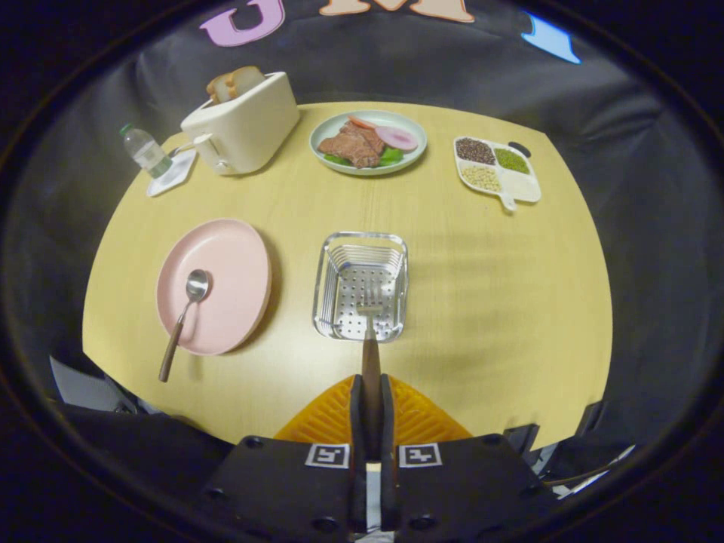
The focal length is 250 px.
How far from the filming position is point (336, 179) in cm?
37.9

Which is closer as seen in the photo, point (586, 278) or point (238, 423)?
point (238, 423)

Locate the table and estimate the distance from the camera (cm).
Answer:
(489,302), 29.7 cm

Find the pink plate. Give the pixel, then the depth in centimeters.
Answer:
(234, 256), 33.0 centimeters

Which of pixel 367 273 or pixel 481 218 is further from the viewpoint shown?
pixel 481 218

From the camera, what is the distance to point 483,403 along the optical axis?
0.25 meters

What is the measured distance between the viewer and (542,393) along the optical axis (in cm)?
23.9

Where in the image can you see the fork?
(369, 332)

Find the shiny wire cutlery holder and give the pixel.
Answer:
[327, 260]

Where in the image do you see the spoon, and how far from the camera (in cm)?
(185, 313), 28.5 cm

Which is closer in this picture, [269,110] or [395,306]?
[395,306]

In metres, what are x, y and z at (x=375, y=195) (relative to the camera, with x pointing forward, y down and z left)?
(0.364, -0.134, -0.020)

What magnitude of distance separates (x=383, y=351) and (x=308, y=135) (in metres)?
0.48

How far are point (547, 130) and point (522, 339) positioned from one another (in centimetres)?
67.7

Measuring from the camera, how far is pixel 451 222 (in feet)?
1.12

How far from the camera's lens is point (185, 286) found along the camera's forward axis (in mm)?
308

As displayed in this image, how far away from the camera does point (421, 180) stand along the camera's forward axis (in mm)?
371

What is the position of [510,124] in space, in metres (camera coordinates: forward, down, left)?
(0.443, -0.448, -0.375)

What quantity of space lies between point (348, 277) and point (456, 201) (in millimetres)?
219

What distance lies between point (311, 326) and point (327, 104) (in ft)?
1.93

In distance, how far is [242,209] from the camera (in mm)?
370

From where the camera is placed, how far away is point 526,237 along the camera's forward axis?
0.33m
